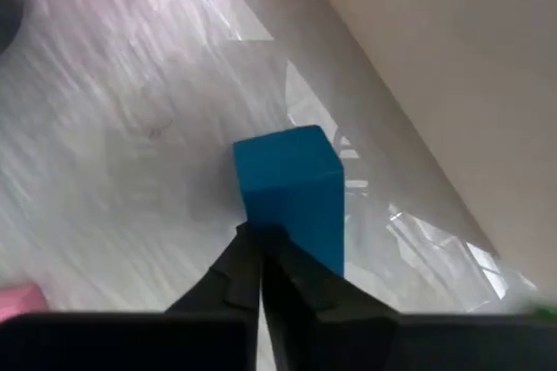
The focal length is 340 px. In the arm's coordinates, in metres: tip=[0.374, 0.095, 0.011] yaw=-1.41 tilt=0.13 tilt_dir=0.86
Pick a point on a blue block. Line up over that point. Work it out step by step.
Blue block: at (293, 194)
Going straight down, the gripper lands at: (261, 223)
Offset right in the image ≈ 0.008 m
Offset up in the image ≈ 0.017 m
Image right, in the arm's axes = (cos(yaw), sin(yaw)) = (cos(-1.41), sin(-1.41)) = (0.160, -0.987)
Image up, in the arm's axes = (-sin(yaw), cos(yaw)) = (0.987, 0.160)
Move = offset right · image right + offset up · image up = 0.008 · (0.160, -0.987) + 0.017 · (0.987, 0.160) = (0.018, -0.005) m
Goal = tip + move = (0.374, 0.095) + (0.018, -0.005) = (0.392, 0.090) m
Distance to move = √(0.018² + (-0.005)²) = 0.019 m
Already lined up (within 0.02 m)? 0.019 < 0.02, so yes
